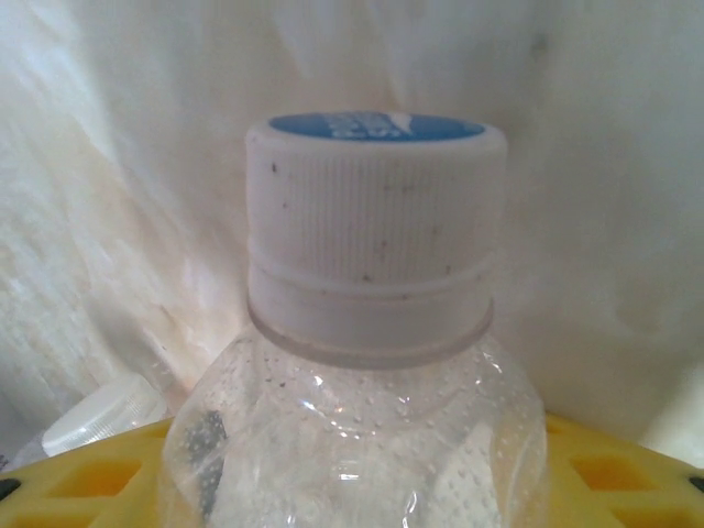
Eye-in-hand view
<question>How far from the camera would you say the surface at (370, 244) is?
[A] 2.4 in [B] 3.6 in</question>
<answer>A</answer>
<question>Determine whether the surface at (138, 23) is positioned at a distance of less than 7.9 in from the camera.
[A] Yes [B] No</question>
<answer>A</answer>
<question>Depth ordering question: the surface at (424, 287) in front of the surface at (72, 72) relative to the camera?
[A] Yes [B] No</question>
<answer>A</answer>
<question>distance camera the surface at (597, 452)
[A] 1.4 in [B] 2.8 in</question>
<answer>B</answer>
<question>How far is the surface at (370, 244) from the surface at (424, 287)?</question>
<answer>0.4 in</answer>
<question>What distance separates the surface at (465, 230) from the camera?
[A] 2.5 in [B] 1.5 in</question>
<answer>A</answer>
<question>Distance from the surface at (597, 452) to the surface at (72, 72)?
[A] 2.6 in [B] 1.2 in [C] 12.4 in [D] 5.6 in</question>
<answer>D</answer>
